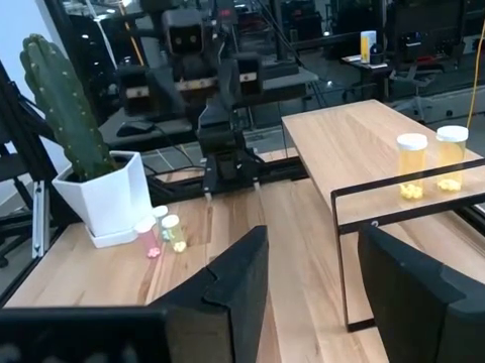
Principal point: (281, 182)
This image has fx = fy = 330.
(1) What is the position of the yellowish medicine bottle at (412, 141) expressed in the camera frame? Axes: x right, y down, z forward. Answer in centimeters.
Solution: (11.5, -3.6, 30.0)
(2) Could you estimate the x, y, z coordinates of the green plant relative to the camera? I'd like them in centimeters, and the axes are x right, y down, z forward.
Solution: (-34.0, -15.1, 46.5)
